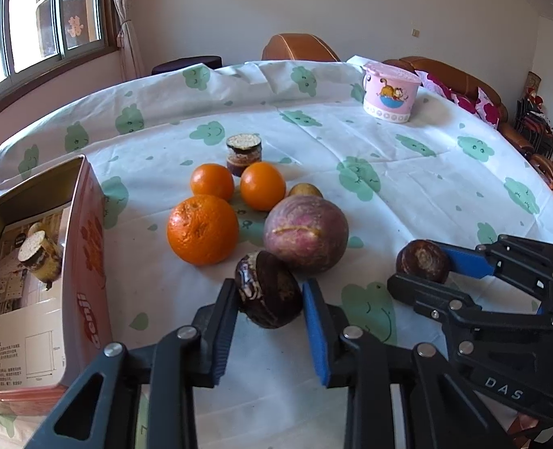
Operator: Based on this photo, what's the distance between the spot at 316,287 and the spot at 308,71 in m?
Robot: Around 0.393 meters, point to point.
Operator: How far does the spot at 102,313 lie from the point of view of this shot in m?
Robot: It's roughly 0.113 meters from the lens.
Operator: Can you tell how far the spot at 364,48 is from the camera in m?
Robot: Somewhere near 1.950 meters.
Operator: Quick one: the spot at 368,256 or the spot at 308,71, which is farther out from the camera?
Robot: The spot at 308,71 lies farther out.
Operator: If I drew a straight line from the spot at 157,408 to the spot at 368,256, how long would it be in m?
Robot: I get 0.154 meters.
